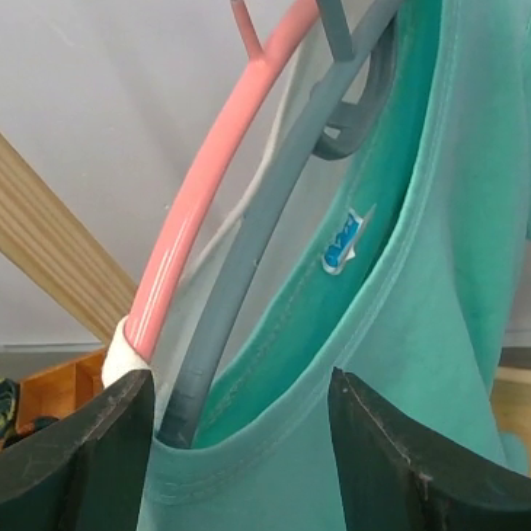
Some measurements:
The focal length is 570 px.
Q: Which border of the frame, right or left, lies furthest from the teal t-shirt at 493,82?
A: left
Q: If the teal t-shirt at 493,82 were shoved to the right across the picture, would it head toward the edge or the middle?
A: the edge
